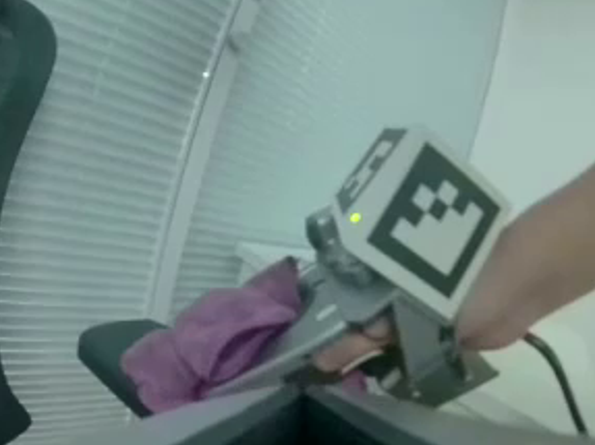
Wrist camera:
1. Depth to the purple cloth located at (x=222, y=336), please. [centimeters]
15.6 centimeters, roughly.
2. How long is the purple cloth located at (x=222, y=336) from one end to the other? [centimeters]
It measures roughly 11.4 centimeters.
